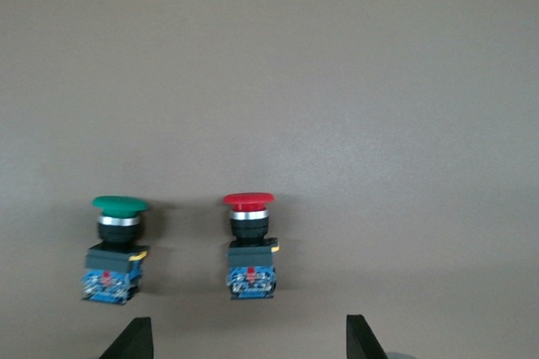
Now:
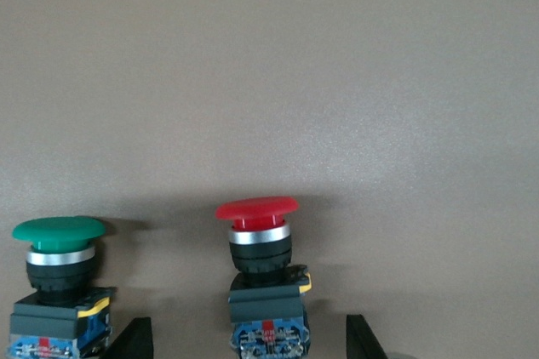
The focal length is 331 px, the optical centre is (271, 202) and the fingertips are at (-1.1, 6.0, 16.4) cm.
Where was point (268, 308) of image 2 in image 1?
[252, 260]
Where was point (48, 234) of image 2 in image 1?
[114, 205]
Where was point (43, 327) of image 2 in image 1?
[107, 265]
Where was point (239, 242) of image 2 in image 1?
[236, 218]
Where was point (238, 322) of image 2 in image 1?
[233, 267]
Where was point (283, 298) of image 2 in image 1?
[261, 254]
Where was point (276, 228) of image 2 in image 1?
[260, 211]
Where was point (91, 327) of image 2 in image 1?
[134, 269]
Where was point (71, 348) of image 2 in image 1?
[124, 279]
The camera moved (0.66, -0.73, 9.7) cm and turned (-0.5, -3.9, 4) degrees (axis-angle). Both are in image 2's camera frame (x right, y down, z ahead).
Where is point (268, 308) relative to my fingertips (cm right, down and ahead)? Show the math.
Same point in image 1: (252, 260)
Lens distortion: small
With the camera's turn undone = (252, 260) rotated by (0.5, 3.9, -4) degrees = (279, 257)
Parallax in y = 257 - 308 = -51 px
Pixels from centre = 257 - 202 = 55 px
Depth = (focal length × move down - pixels from centre × move ahead) / parallax = (331 × (-0.73) - 55 × 9.7) / (-51) = (-241.63 - 533.5) / (-51) = -775.13 / (-51) = 15.2 cm
Right of the camera = (x - centre x) × depth / focal length = (268 - 271) × 15.2 / 331 = -0.1 cm
Down from the camera = (y - centre y) × depth / focal length = (308 - 202) × 15.2 / 331 = 4.9 cm
From the fingertips = (right, down, depth) - fingertips = (-0.1, 4.9, 15.2) - (-1.1, 6.0, 16.4) = (1.0, -1.1, -1.2) cm
Between the fingers? maybe
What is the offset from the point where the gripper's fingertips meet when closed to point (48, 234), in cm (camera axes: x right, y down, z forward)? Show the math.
Same point in image 1: (114, 205)
Lens distortion: small
With the camera's turn undone = (114, 205) rotated by (0.5, 3.9, -4) degrees = (141, 212)
Parallax in x = 141 - 48 = 93 px
Pixels from centre = 141 - 271 = -130 px
Depth = (focal length × move right - pixels from centre × move ahead) / parallax = (331 × 0.66 - (-130) × 9.7) / 93 = (218.46 - (-1261)) / 93 = 1479.46 / 93 = 15.9 cm
Right of the camera ≈ -10.9 cm
Down from the camera ≈ 1.6 cm
From the fingertips = (right, down, depth) - fingertips = (-10.9, 1.6, 15.9) - (-1.1, 6.0, 16.4) = (-9.8, -4.4, -0.5) cm
Between the fingers? no
